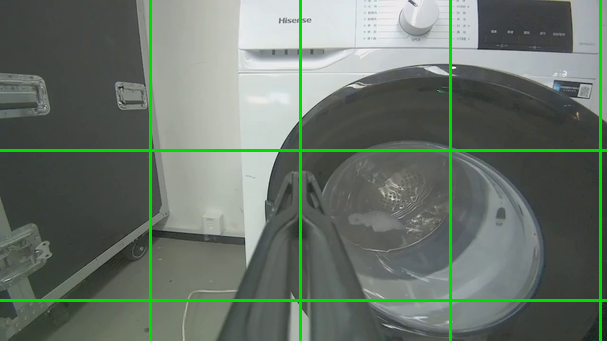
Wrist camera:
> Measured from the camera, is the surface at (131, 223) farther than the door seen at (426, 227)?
yes
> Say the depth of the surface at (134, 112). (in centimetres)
about 90.2 centimetres
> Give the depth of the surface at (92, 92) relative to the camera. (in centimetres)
about 71.4 centimetres
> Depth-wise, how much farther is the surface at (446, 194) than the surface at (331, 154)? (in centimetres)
about 6.7 centimetres
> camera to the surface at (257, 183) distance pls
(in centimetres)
about 45.5 centimetres
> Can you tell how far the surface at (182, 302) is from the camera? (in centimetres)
about 82.2 centimetres
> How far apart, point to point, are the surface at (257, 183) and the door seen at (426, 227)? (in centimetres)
about 35.1 centimetres
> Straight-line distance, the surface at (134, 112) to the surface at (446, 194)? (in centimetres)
about 108.2 centimetres
